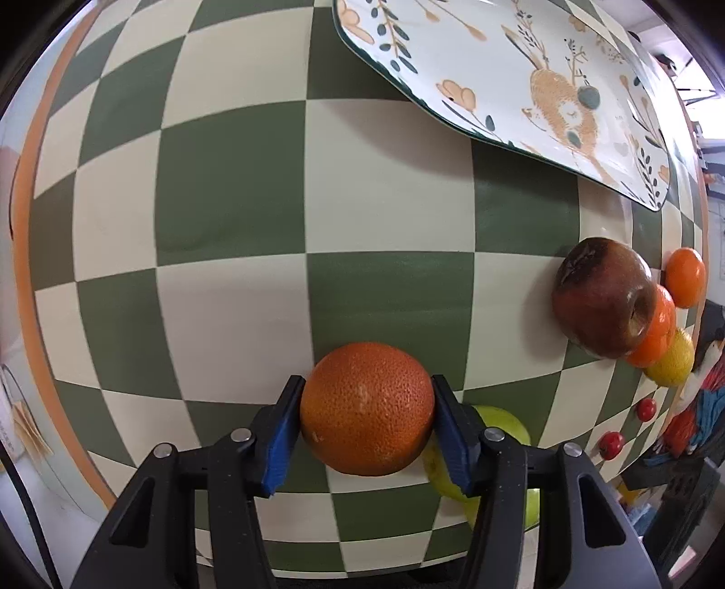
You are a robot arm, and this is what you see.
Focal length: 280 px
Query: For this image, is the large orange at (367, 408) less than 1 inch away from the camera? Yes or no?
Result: No.
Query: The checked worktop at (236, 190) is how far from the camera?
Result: 3.8 inches.
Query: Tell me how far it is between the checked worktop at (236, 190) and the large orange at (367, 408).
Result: 3.8 inches.
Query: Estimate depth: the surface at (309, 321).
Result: 4.5 inches.
